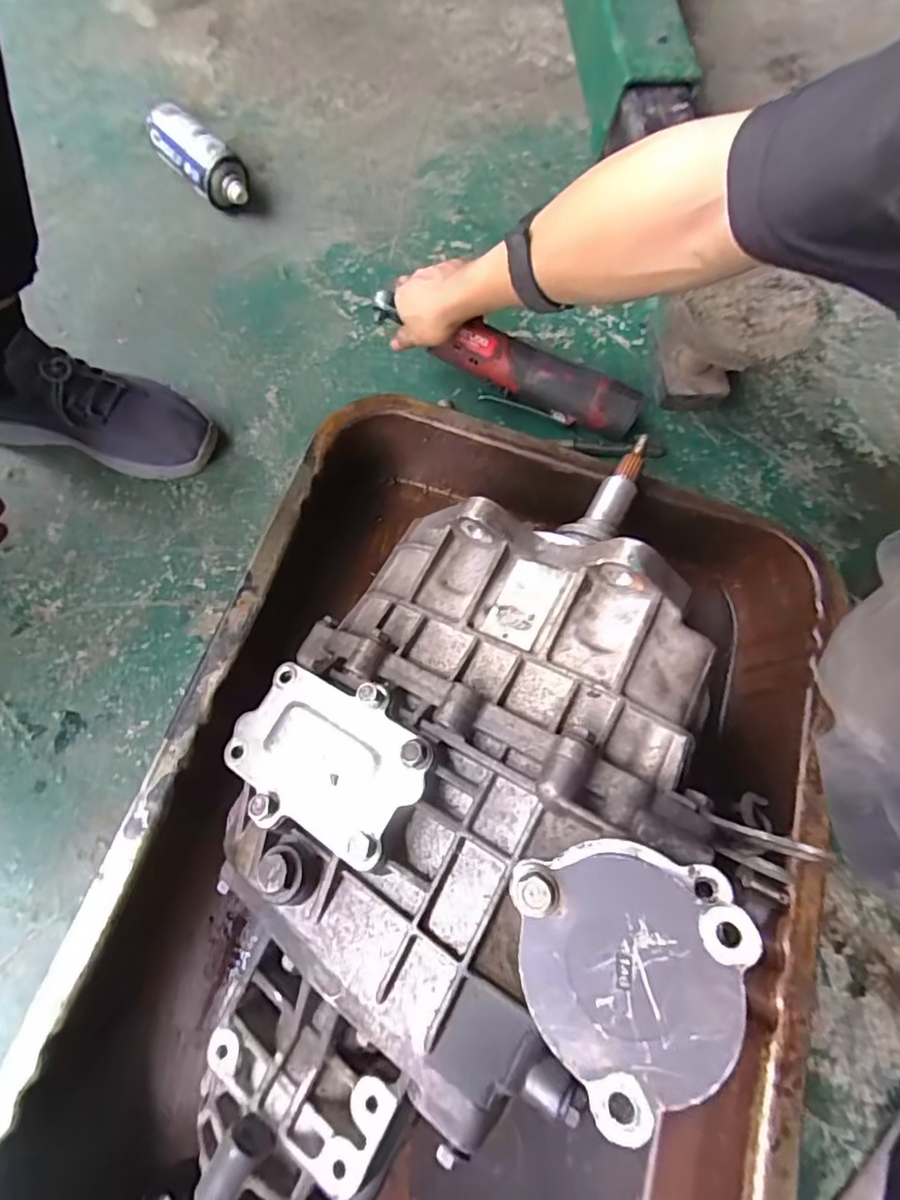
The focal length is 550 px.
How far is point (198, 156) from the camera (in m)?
0.67
